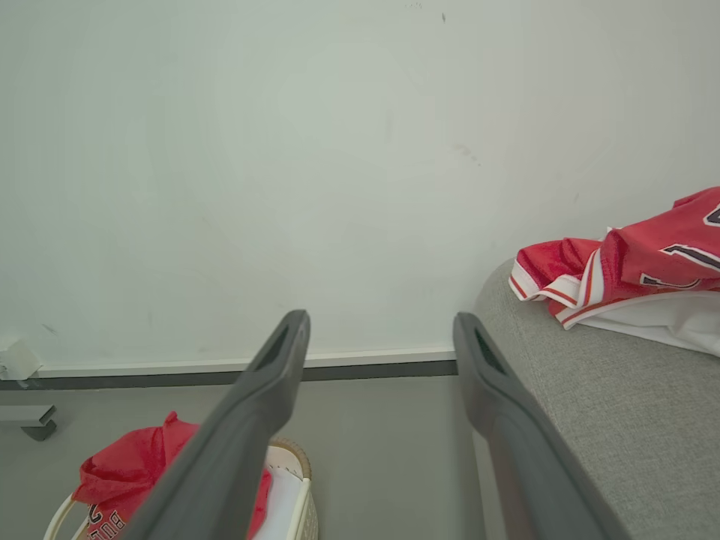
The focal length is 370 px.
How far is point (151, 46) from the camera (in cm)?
48.2
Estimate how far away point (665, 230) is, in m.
0.242
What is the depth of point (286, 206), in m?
0.588
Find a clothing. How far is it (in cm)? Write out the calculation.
Pixel: (665, 283)
Opposite edges: (688, 196), (688, 348)
Apparent size = 348 − 196 = 152 px
Actual size ≈ 10.4 cm
Depth = focal length × actual size / apparent size = 370 × 10.4 / 152 = 25.3 cm
